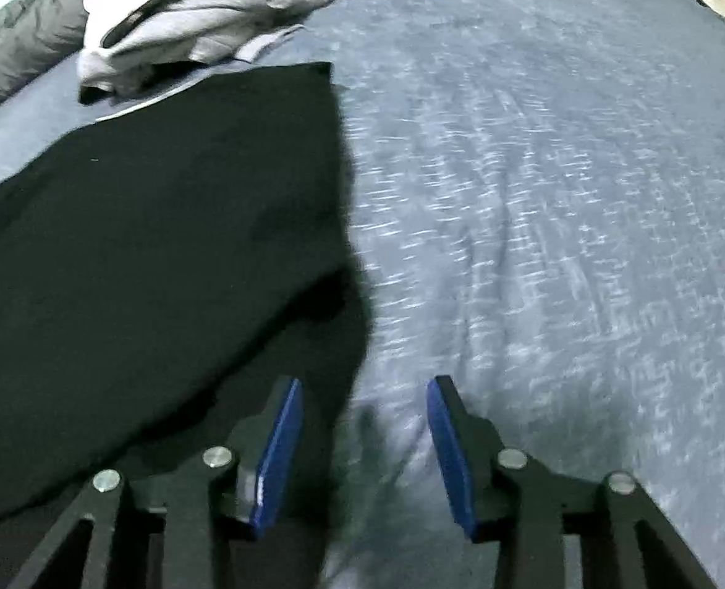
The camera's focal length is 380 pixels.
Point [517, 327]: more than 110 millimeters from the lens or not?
yes

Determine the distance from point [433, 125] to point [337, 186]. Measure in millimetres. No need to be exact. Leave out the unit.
94

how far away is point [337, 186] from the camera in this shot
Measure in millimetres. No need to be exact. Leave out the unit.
205

